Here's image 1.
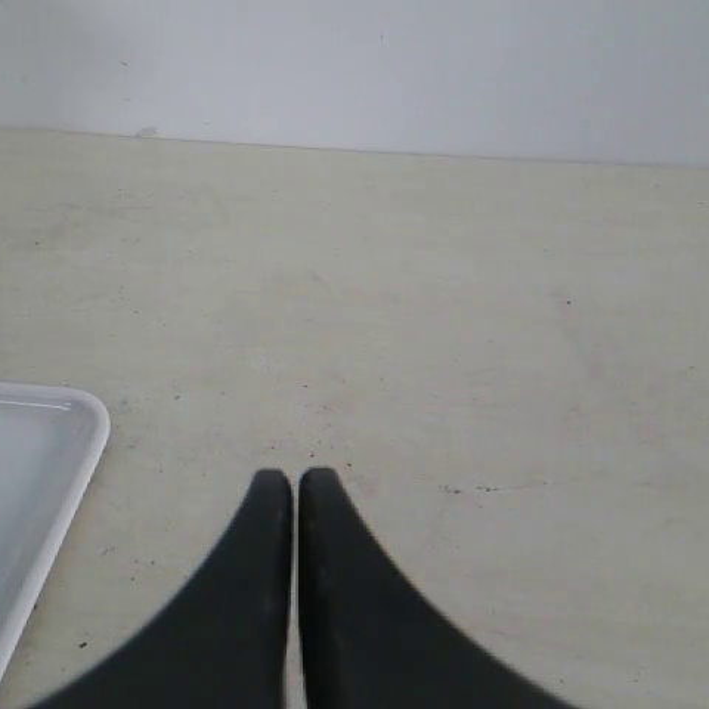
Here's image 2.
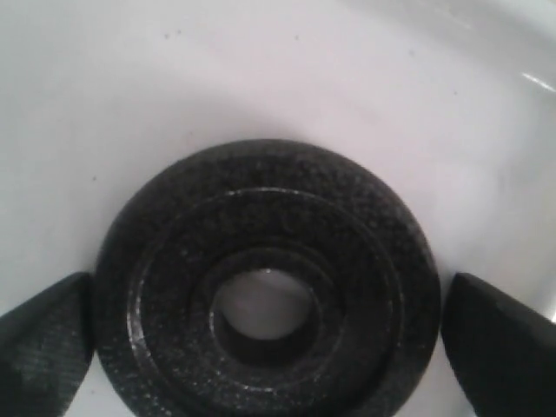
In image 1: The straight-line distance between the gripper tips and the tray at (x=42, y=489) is 26 centimeters.
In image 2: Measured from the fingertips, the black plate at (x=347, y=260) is 3 centimeters away.
